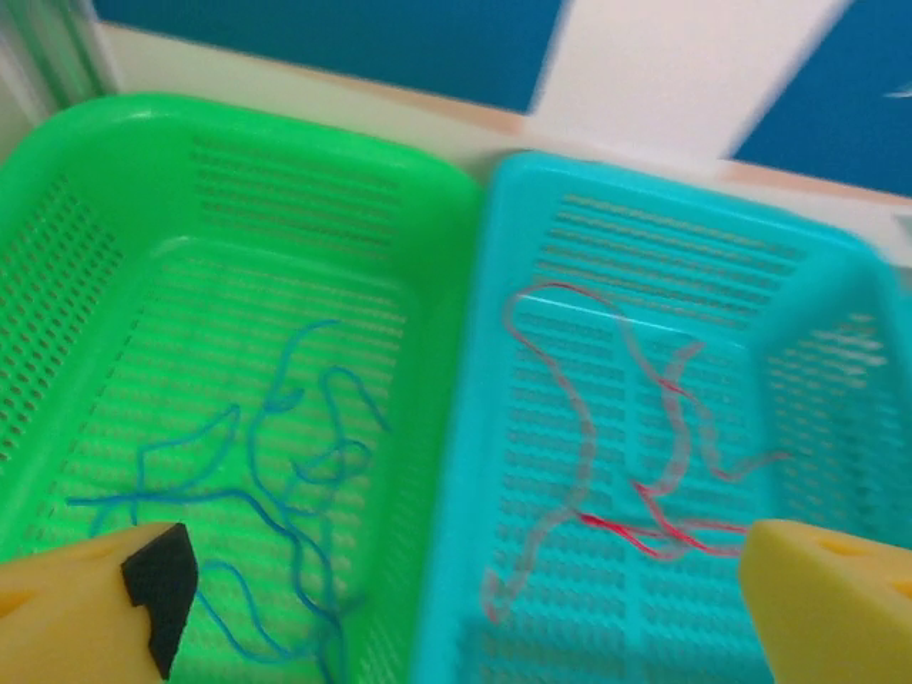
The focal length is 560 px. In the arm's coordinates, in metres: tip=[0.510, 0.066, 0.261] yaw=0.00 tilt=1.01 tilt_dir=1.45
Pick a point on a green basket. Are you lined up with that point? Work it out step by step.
Green basket: pixel (86, 285)
Going straight down, the gripper lands at: (400, 626)
Offset right in the image ~ -0.191 m
Offset up in the image ~ 0.183 m
Image right, in the arm's axes = (cos(yaw), sin(yaw)) = (cos(0.00), sin(0.00)) = (1.000, 0.000)
Image up, in the arm's axes = (-sin(yaw), cos(yaw)) = (0.000, 1.000)
Move = offset right * image right + offset up * image up = -0.191 * (1.000, 0.000) + 0.183 * (0.000, 1.000) = (-0.191, 0.183) m
Target = tip + move = (0.510, 0.066) + (-0.191, 0.183) = (0.319, 0.249) m
Length of the move = sqrt((-0.191)**2 + 0.183**2) = 0.265 m
Lined up (within 0.02 m)? 0.265 >= 0.02, so no
